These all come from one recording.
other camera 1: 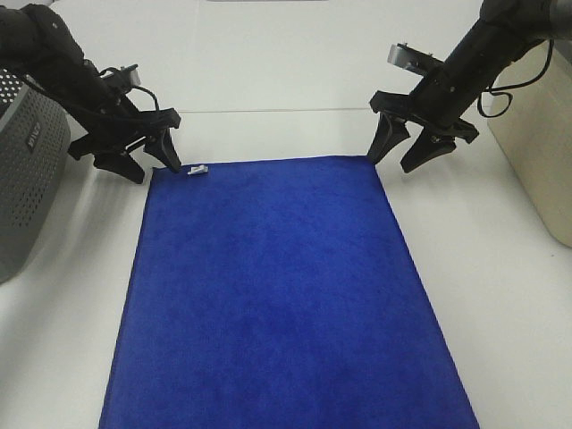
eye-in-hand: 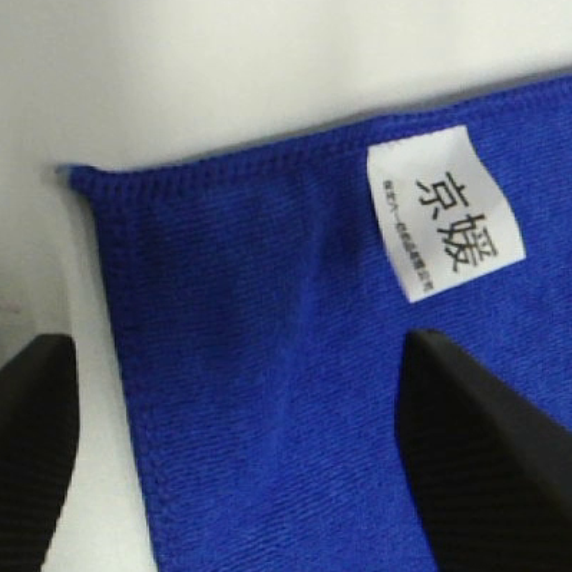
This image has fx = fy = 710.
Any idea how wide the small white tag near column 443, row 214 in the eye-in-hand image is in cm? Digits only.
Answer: 2.5
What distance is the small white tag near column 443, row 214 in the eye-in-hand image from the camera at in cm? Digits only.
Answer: 14.4
